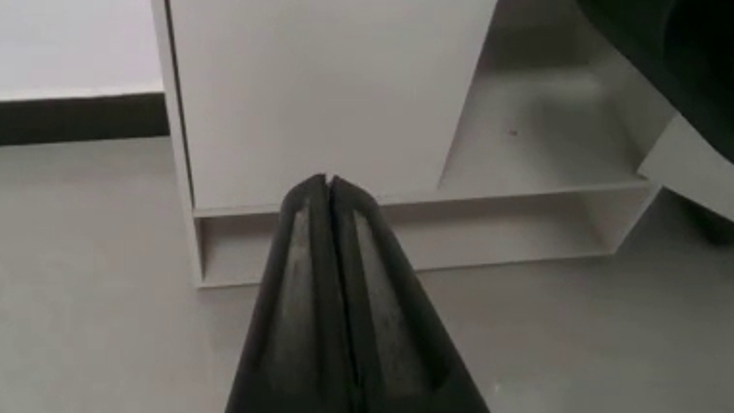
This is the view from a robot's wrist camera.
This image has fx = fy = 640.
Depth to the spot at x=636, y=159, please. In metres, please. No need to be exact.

0.63 m

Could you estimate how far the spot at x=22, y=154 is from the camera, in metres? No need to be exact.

0.68 m

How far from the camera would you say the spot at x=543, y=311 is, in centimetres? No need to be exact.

69 cm

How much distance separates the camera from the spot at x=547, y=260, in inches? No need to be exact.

29 in

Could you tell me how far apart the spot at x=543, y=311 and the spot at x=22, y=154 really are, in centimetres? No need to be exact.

61 cm

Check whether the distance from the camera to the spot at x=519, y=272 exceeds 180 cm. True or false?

false

